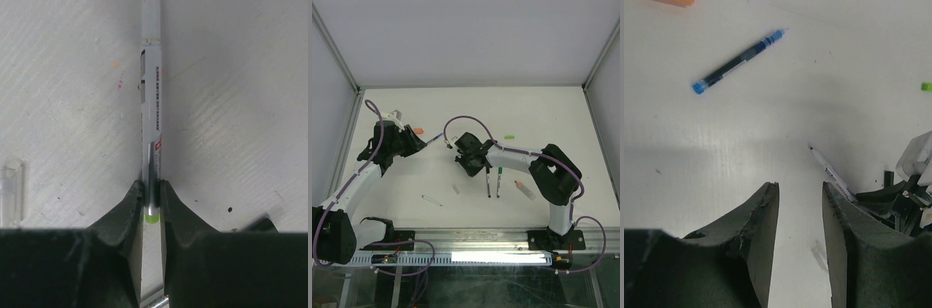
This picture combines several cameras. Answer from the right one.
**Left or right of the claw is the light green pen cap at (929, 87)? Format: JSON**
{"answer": "right"}

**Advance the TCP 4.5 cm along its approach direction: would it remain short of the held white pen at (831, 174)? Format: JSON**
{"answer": true}

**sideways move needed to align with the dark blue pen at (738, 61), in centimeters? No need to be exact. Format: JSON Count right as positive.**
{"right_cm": -6}

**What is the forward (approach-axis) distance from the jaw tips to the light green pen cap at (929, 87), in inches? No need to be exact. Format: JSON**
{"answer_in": 11}

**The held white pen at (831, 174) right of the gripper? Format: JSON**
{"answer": true}

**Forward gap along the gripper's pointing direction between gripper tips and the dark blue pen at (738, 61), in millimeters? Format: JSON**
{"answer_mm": 144}

